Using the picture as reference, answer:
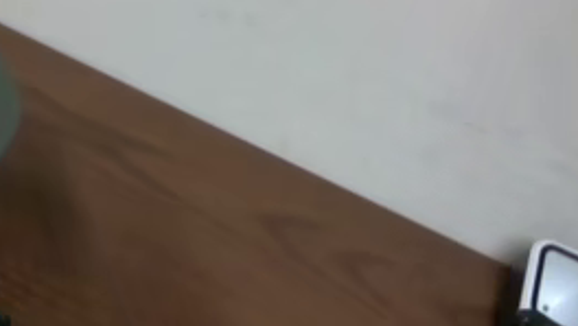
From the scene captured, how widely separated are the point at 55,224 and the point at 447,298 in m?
0.392

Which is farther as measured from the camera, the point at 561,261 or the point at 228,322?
the point at 561,261

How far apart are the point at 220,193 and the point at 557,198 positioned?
1.130ft

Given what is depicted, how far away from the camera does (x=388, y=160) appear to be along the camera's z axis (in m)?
0.777

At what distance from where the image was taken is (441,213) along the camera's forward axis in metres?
0.796

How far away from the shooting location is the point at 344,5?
68.9cm

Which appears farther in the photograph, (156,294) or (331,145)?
(331,145)

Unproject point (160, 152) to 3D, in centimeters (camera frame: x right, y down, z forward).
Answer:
(-13.7, -1.3, 75.6)

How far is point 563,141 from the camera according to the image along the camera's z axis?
2.319 feet

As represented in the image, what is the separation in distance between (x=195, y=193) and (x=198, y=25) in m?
0.179

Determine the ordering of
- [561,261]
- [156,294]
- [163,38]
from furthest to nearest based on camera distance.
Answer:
1. [163,38]
2. [561,261]
3. [156,294]

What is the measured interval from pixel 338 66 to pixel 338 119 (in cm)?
6.2

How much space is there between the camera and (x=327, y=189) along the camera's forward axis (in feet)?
2.625

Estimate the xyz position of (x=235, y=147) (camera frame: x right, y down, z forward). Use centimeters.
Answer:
(-6.1, -1.8, 79.9)

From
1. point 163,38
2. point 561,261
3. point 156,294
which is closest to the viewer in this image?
point 156,294

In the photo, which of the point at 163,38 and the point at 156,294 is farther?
the point at 163,38

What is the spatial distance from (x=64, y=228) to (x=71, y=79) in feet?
0.712

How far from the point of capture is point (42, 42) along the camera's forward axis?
0.818m

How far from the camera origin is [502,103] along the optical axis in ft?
2.302

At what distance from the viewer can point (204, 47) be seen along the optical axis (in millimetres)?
760

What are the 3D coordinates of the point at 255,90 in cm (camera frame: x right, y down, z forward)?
(-3.8, -8.0, 77.4)

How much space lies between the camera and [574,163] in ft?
2.351

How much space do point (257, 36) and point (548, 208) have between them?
1.149 ft
